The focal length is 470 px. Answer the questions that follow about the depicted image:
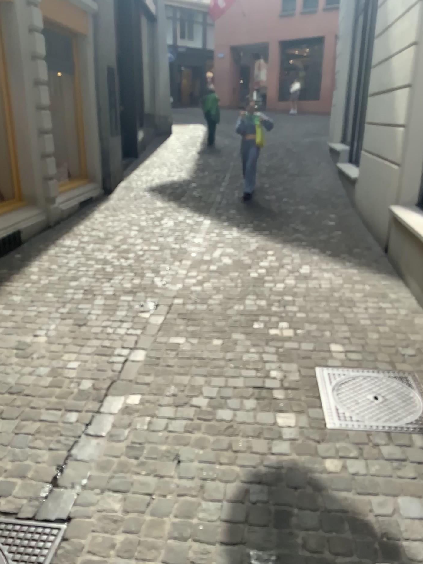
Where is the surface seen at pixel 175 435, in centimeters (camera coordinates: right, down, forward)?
(-18, 77, 238)

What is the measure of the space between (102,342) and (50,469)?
48.2 inches

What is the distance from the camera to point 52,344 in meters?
3.25

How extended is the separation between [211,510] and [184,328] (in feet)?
5.58

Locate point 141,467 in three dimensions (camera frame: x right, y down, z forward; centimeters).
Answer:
(-32, 85, 217)

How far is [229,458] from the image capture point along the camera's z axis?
221 cm

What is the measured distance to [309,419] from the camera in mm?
2476

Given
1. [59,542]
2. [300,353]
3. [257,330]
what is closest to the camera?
[59,542]

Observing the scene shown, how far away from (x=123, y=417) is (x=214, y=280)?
6.99ft

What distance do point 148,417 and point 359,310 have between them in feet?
6.57

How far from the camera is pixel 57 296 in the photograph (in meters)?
4.04

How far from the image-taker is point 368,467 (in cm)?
214

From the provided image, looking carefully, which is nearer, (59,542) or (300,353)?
(59,542)

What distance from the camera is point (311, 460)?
7.19 ft

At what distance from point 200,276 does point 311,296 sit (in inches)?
44.0

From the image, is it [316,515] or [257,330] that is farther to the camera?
[257,330]

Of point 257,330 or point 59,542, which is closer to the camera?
point 59,542

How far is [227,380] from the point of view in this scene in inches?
112

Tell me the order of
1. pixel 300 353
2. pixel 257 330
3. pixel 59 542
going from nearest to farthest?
1. pixel 59 542
2. pixel 300 353
3. pixel 257 330

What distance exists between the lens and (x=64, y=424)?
2458 mm

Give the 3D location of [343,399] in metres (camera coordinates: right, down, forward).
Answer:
(0.74, 0.65, 2.65)

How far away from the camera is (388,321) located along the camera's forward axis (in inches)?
140

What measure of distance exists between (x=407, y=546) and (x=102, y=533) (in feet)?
3.75
